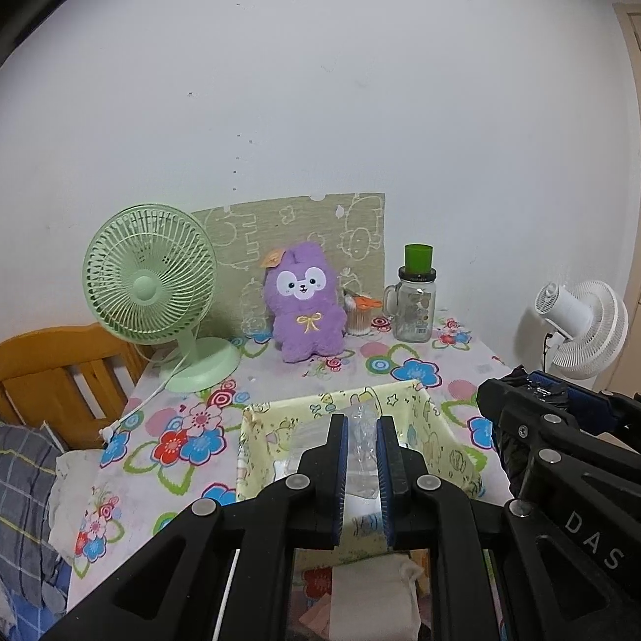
Does nudging the green desk fan at <150, 266> on its right side, as the camera sees it, move it farther or closer, relative to the purple plush toy at <309, 326>?
Farther
With depth measured from the camera, does `depth(the green desk fan at <150, 266>) < depth(the green lid at <416, 254>)` hold?
Yes
If this image were projected onto a thin translucent screen, which side of the green lid at <416, 254> would the purple plush toy at <309, 326> seem to be on, right or left, to someone standing behind the screen?
Right
To stop the green lid at <416, 254> from being pushed sideways into the green desk fan at <150, 266>, which side of the green lid at <416, 254> should a stopper go on, left or right, as the camera sees it?
Left
Dragging both straight at the camera, does the purple plush toy at <309, 326> reach it after the green desk fan at <150, 266>?
Yes
